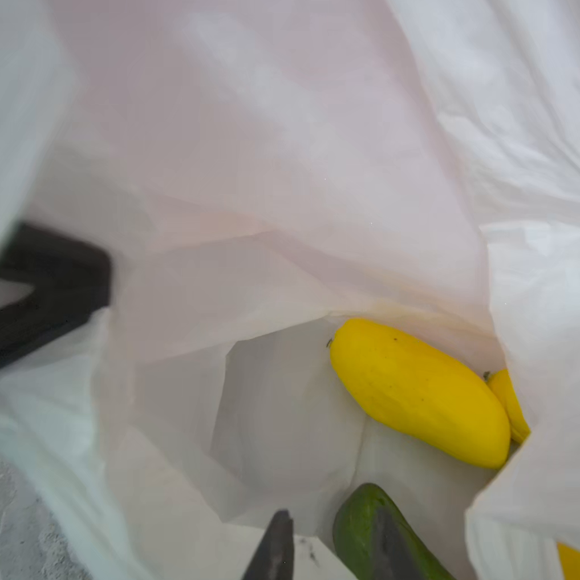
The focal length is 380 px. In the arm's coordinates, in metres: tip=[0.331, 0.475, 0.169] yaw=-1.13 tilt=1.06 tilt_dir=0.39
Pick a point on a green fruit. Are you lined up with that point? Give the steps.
Green fruit: at (352, 527)
Going straight down, the gripper lands at: (303, 560)
Error right in the image ~ 0.024 m
Error up in the image ~ 0.012 m
Image right, in the arm's axes = (cos(yaw), sin(yaw)) = (cos(-1.13), sin(-1.13)) = (0.427, -0.904)
Image up, in the arm's axes = (-sin(yaw), cos(yaw)) = (0.904, 0.427)
Move = error right * image right + error up * image up = 0.024 * (0.427, -0.904) + 0.012 * (0.904, 0.427) = (0.021, -0.017) m
New position = tip + move = (0.331, 0.475) + (0.021, -0.017) = (0.352, 0.458) m
Length of the move = sqrt(0.021**2 + (-0.017)**2) = 0.027 m
Lined up (within 0.02 m)? 0.027 >= 0.02, so no
